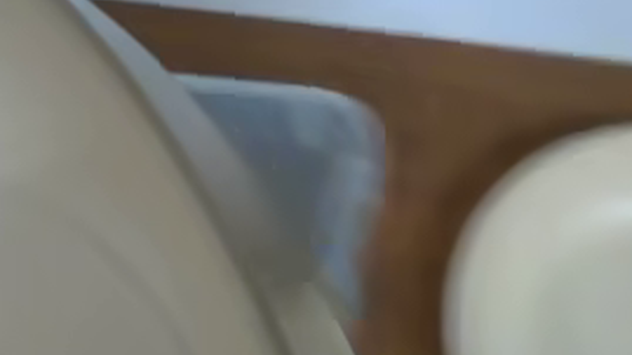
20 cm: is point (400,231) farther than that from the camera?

Yes.

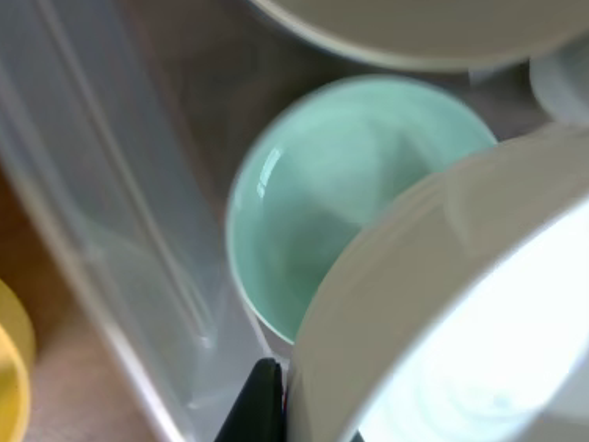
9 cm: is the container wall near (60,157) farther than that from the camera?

Yes.

